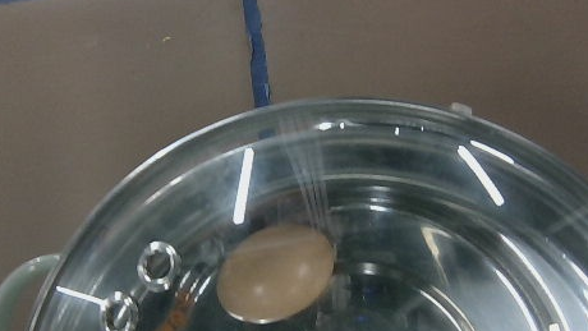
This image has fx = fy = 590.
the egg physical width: 5.8 cm.
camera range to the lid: 25.7 cm.
